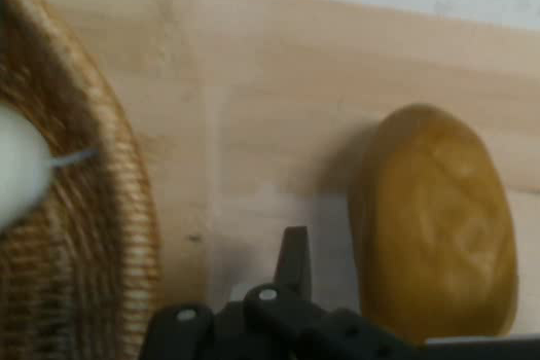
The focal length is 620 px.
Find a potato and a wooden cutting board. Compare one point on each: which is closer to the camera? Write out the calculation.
Potato: at (430, 220), depth ≈ 18.7 cm
Wooden cutting board: at (252, 92), depth ≈ 25.5 cm
Comparison: 18.7 < 25.5
Closer to the camera: potato
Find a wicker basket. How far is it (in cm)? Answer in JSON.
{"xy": [78, 259], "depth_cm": 20.7}
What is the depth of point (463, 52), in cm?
26.5
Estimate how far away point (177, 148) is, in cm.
24.7
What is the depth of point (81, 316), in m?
0.205
